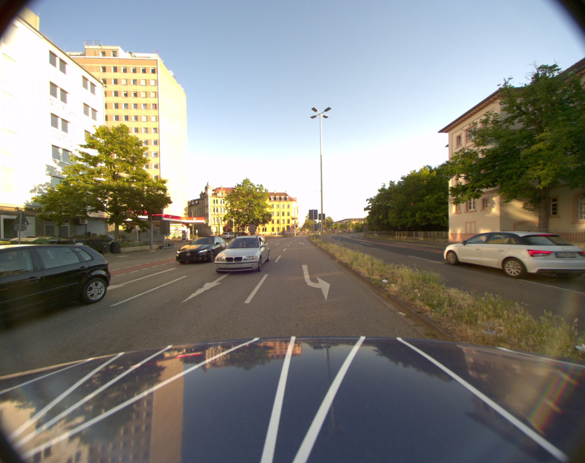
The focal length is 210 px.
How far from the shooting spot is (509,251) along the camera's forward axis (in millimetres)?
6326

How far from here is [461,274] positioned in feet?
24.5

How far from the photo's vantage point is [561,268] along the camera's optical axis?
16.6 feet

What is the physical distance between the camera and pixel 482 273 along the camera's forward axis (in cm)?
754

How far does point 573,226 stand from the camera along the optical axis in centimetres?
1552

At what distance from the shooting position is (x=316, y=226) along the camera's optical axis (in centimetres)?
5921

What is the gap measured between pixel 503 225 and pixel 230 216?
5493 centimetres

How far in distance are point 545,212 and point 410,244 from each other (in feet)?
33.9

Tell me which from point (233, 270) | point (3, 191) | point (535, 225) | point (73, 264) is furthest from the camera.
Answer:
point (535, 225)

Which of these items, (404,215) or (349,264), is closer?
(349,264)

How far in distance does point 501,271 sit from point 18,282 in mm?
11932

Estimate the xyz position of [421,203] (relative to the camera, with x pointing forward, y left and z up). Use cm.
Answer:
(2782, -1724, 410)

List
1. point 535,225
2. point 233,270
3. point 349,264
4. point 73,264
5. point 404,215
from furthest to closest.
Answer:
point 404,215 → point 535,225 → point 349,264 → point 233,270 → point 73,264

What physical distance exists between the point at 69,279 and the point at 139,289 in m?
2.40

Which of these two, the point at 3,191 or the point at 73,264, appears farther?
the point at 3,191

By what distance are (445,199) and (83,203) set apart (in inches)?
1510

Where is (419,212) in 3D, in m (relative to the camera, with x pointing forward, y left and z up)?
(28.45, -17.38, 2.92)

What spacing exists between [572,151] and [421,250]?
10960mm

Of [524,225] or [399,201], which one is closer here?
[524,225]

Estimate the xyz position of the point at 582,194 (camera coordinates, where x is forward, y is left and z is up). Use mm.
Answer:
(13766, -19378, 2629)

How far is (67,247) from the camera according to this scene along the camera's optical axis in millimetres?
13469

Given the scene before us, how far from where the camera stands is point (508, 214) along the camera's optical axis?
17.3 meters

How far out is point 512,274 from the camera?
6201mm
